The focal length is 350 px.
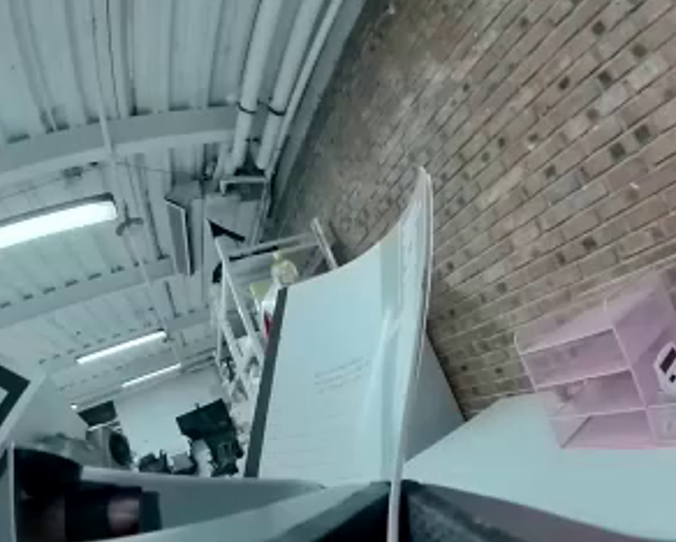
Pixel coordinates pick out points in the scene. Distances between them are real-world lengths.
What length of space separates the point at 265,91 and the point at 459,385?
1.799 meters

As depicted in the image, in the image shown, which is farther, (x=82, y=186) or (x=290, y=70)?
(x=82, y=186)

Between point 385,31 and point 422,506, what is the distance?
1.633 meters

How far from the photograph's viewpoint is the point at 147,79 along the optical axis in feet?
5.755

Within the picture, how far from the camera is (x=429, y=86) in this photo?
119.5 cm

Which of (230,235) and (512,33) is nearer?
(512,33)

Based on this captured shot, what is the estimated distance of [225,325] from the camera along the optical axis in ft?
8.090

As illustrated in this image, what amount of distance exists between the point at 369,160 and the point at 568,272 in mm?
1039

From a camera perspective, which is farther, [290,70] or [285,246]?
[285,246]

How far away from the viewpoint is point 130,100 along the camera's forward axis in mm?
1823

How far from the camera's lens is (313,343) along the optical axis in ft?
0.577

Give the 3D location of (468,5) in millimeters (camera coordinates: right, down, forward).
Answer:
(385, -874, 955)

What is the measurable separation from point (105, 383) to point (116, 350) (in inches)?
26.59

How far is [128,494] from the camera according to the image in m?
0.109

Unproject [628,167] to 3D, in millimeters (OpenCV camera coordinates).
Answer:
(694, -278, 671)

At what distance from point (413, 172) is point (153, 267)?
9.808 ft

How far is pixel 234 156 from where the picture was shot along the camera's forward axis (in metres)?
2.029

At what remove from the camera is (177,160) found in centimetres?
240.2

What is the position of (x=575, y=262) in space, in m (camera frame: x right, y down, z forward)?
(0.665, -0.038, 0.850)

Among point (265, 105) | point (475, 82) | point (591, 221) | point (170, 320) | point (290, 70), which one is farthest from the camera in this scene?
point (170, 320)

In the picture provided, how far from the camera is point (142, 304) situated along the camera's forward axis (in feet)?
12.954

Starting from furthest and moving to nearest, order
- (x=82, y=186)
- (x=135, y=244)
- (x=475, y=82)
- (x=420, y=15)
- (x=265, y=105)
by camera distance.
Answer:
1. (x=135, y=244)
2. (x=82, y=186)
3. (x=265, y=105)
4. (x=420, y=15)
5. (x=475, y=82)

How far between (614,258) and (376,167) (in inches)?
42.89
